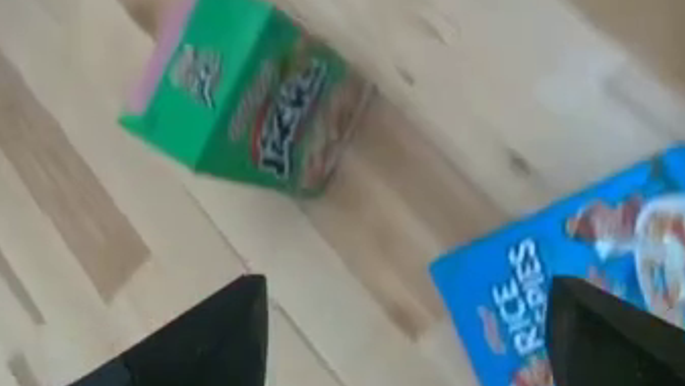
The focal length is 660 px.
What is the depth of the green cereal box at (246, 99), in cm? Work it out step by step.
Actual size ≈ 7.0 cm
Opposite edges: (209, 172), (289, 17)
Apparent size = √((289 − 209)² + (172 − 17)²) = 174 px
Distance from the camera = focal length × actual size ÷ apparent size = 660 × 7.0 ÷ 174 = 26.6 cm
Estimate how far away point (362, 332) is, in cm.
34.9
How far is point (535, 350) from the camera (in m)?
0.274
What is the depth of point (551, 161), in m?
0.322
